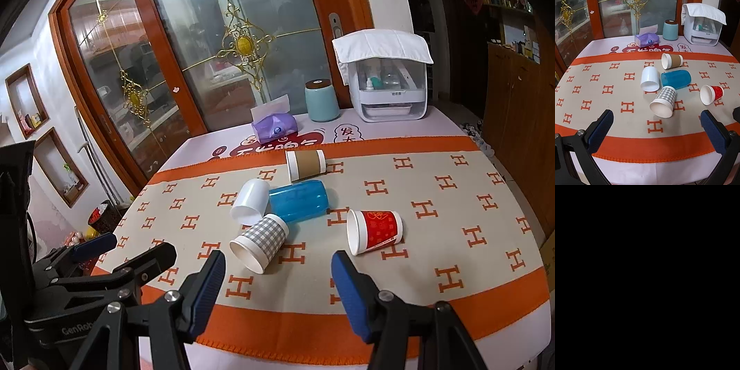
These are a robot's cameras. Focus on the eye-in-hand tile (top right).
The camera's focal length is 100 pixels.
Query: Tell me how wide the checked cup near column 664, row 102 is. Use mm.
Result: 62 millimeters
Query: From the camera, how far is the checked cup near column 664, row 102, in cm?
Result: 27.6 centimeters
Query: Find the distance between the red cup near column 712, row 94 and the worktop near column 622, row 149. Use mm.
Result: 326 millimeters
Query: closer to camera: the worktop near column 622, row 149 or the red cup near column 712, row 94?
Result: the worktop
